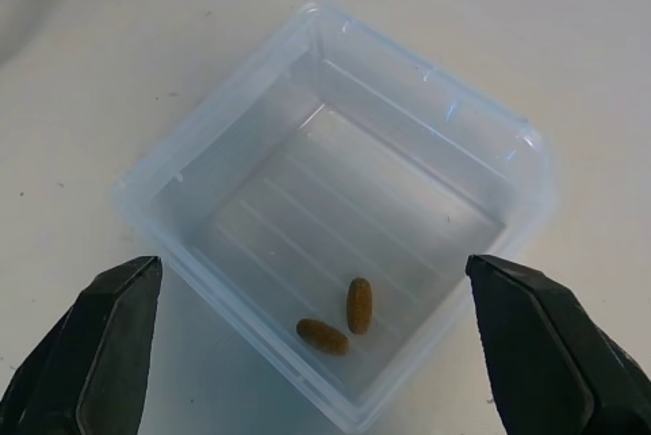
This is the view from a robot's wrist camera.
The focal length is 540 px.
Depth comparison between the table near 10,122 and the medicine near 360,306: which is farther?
table
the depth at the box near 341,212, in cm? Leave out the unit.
19.6
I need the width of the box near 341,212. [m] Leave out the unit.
0.111
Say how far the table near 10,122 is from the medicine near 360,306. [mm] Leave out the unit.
177
